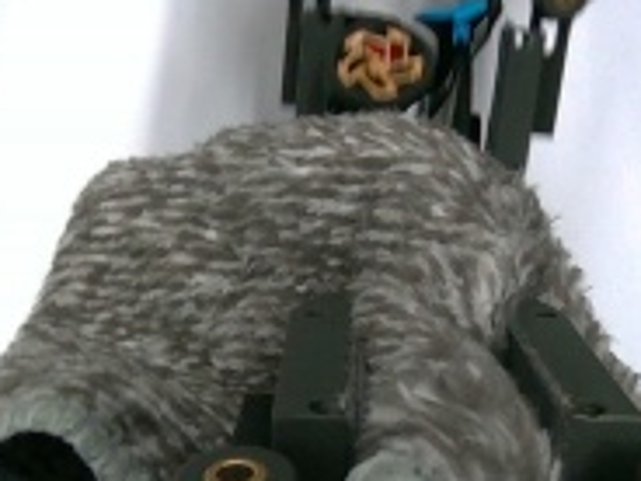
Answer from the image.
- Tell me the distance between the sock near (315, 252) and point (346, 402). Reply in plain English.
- Estimated: 33 mm.
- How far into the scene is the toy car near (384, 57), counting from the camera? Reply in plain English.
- Close to 152 mm.
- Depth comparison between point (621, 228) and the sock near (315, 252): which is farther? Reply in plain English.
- Probably point (621, 228).
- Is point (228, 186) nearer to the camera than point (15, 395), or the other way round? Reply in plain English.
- Point (15, 395) is closer to the camera.
